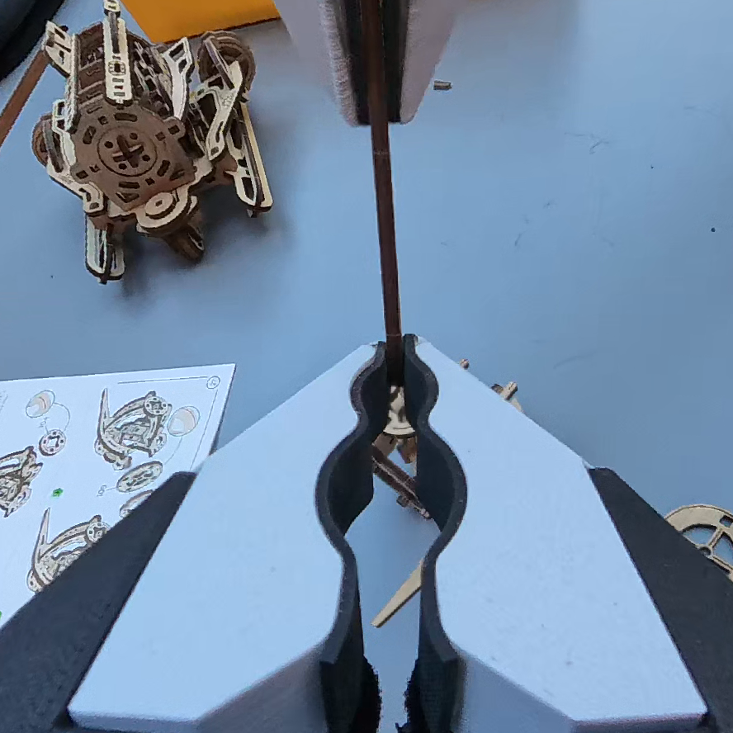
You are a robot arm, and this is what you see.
### Depth check: which is nearer the camera, the point at (611, 375) or the point at (617, 134)? Reply in plain English.
It's the point at (611, 375).

### Based on this photo, what's the distance between the point at (730, 93) and the point at (150, 74)? Reply in plain English.
Around 26 centimetres.

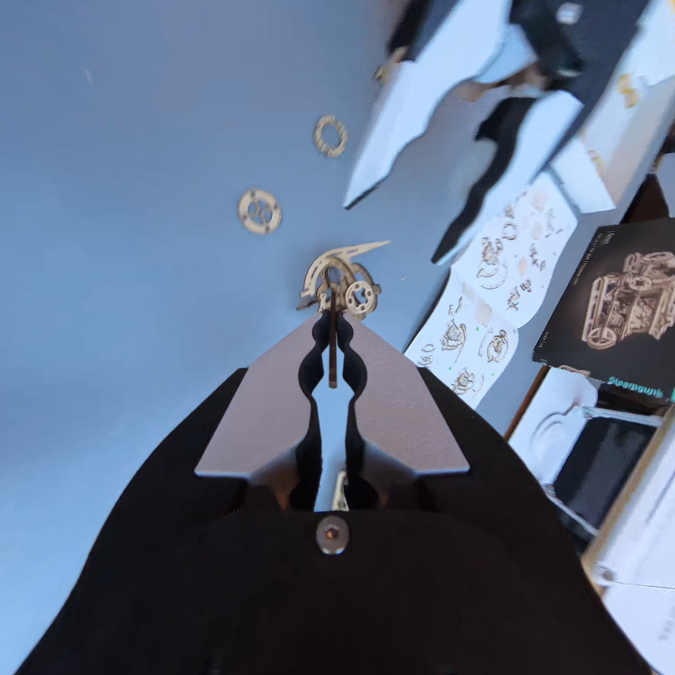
### Depth check: which is nearer the camera, the point at (18, 74) or the point at (658, 599)? Reply in plain English.
It's the point at (18, 74).

### Based on this photo, what's the distance between the point at (119, 17) and the point at (658, 599)? Reply in plain English.
Around 59 centimetres.

